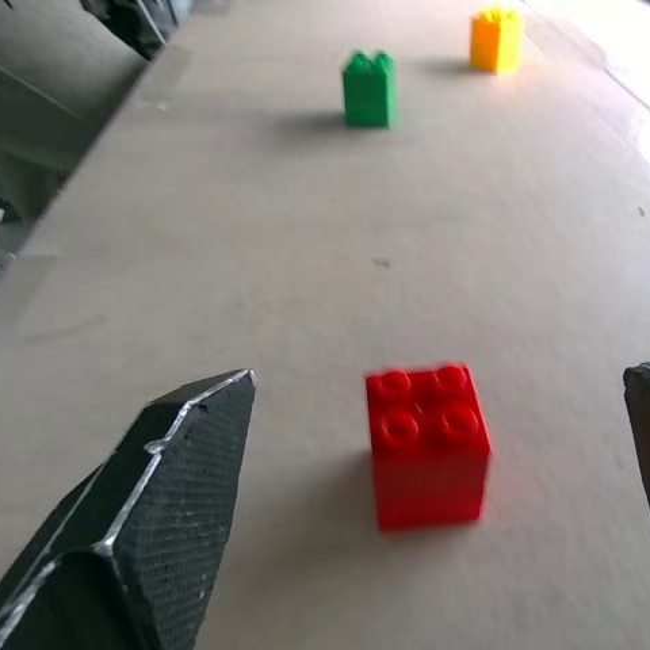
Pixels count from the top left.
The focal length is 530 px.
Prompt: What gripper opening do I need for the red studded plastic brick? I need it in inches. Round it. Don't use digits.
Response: one inch

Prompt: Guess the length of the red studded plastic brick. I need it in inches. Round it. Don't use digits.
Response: two inches

